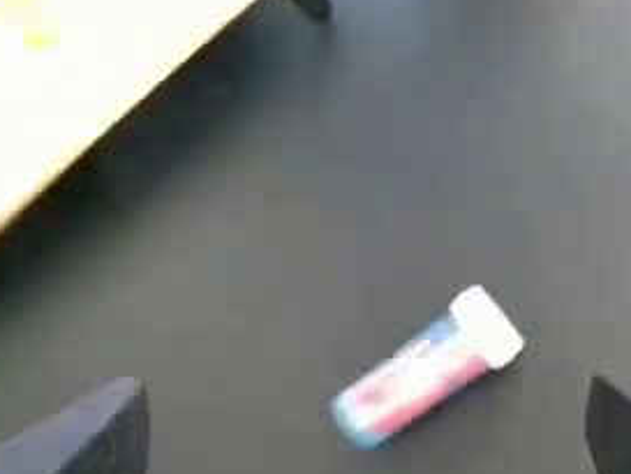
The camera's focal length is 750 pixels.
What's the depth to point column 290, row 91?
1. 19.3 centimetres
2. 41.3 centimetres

2

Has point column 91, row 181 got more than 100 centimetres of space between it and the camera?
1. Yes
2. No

2

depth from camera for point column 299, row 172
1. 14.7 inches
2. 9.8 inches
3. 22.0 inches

1

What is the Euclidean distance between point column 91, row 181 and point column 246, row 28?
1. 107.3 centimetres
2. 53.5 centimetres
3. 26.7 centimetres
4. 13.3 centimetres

4

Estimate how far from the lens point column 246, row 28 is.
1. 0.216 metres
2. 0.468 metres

2

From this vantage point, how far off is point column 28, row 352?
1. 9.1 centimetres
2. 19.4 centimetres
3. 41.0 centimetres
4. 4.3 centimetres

3

